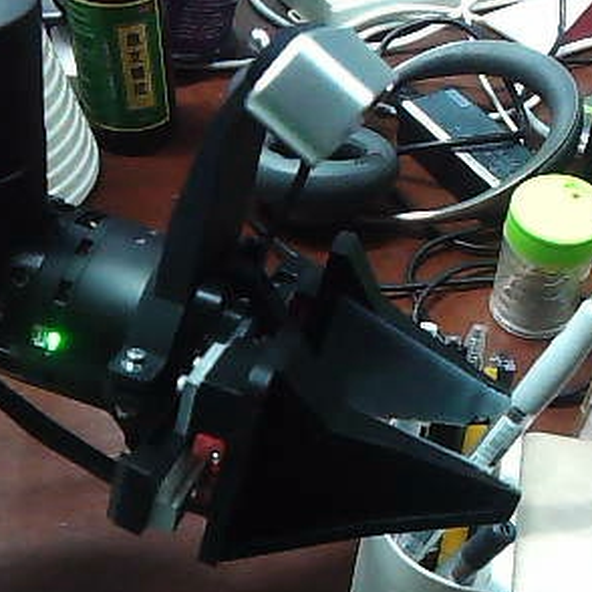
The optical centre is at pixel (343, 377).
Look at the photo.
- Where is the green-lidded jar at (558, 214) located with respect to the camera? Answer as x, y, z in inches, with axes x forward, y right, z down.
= (18.4, 4.3, -3.3)
